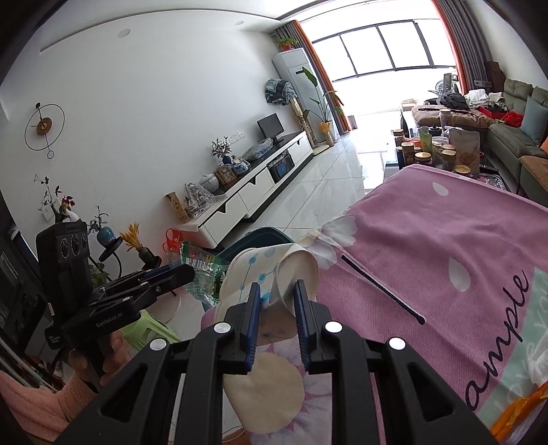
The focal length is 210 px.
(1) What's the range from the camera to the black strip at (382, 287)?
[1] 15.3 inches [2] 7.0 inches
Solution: 2
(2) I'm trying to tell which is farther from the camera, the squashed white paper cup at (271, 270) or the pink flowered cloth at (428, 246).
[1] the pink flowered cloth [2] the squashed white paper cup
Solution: 1
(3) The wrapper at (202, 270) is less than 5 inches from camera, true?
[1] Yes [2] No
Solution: 2
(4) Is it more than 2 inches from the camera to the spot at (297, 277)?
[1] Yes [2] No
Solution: 1
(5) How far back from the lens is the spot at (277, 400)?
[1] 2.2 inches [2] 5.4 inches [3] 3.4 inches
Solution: 2
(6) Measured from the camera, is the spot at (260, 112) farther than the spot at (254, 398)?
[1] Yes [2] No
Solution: 1
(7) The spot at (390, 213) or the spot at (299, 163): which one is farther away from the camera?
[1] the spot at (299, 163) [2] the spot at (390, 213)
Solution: 1
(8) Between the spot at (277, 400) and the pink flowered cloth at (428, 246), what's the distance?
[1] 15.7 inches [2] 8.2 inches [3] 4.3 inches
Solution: 2
